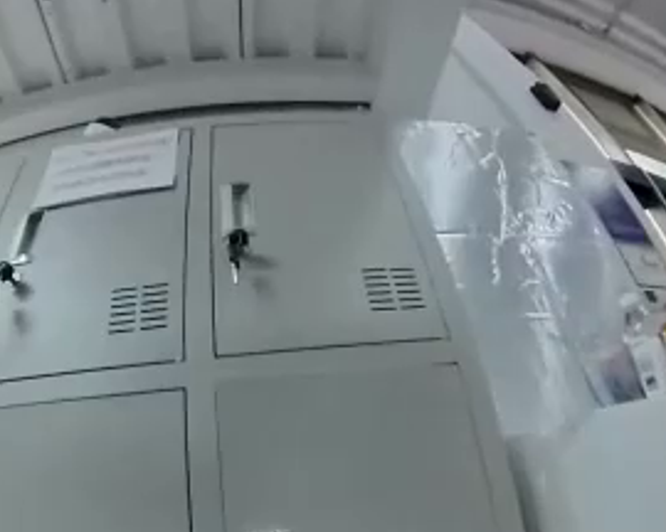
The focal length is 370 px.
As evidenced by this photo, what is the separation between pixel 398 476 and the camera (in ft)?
1.023

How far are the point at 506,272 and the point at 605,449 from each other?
11.93 inches

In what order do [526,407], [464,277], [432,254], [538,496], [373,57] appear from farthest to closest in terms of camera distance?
[373,57], [464,277], [432,254], [526,407], [538,496]

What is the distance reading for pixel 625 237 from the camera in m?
1.365

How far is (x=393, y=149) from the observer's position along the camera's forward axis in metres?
0.636

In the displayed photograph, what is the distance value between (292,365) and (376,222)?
0.785 feet

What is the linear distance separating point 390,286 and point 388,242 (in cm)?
7.1

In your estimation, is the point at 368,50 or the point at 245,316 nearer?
the point at 245,316

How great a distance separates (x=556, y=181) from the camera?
0.801 metres

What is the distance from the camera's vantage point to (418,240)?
510 mm

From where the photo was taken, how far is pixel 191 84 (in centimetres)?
138.3

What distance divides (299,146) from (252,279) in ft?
0.888

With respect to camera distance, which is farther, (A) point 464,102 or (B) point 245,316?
(A) point 464,102

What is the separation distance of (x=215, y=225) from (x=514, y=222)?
51.0 cm

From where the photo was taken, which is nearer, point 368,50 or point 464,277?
point 464,277

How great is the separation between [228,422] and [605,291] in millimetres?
633

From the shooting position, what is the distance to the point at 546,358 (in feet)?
1.482

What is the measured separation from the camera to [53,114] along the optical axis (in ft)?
4.162

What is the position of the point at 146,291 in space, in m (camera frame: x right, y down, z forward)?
(-0.212, 0.021, 0.401)

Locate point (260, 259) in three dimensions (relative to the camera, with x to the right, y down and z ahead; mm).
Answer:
(-87, -9, 451)

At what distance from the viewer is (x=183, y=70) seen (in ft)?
4.769

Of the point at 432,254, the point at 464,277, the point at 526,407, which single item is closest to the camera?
the point at 526,407

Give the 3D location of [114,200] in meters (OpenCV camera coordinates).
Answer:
(-0.298, -0.106, 0.490)
